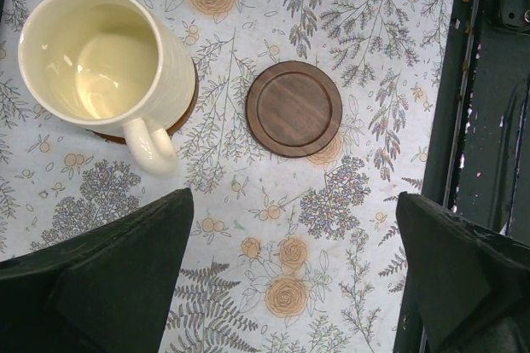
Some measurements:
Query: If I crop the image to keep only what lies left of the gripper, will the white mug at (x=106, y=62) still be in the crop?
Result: Yes
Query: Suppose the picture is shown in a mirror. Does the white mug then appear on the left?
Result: No
